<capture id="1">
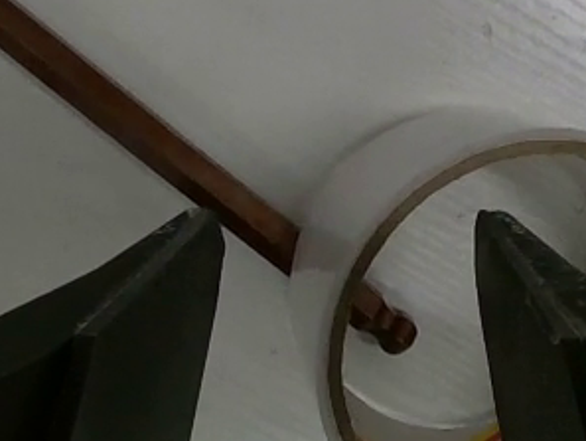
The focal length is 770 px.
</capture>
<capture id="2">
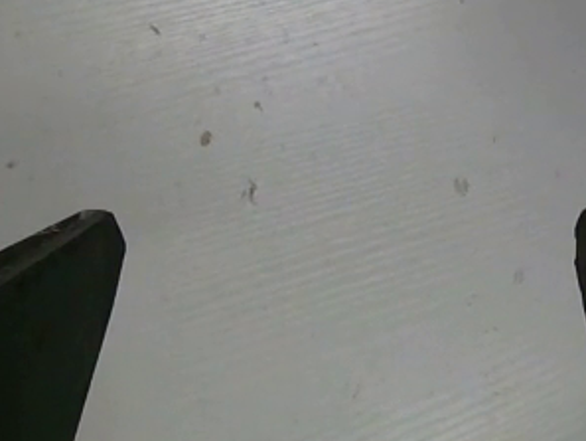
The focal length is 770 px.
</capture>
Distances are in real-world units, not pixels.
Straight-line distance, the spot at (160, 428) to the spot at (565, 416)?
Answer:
0.166 metres
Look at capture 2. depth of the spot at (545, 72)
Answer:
0.333 metres
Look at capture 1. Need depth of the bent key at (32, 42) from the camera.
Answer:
0.176 metres
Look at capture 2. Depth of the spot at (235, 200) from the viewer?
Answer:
0.303 metres
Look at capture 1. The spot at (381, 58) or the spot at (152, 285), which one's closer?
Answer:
the spot at (152, 285)
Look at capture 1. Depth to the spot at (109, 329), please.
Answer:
0.096 metres
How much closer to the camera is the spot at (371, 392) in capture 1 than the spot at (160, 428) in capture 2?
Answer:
0.097 metres
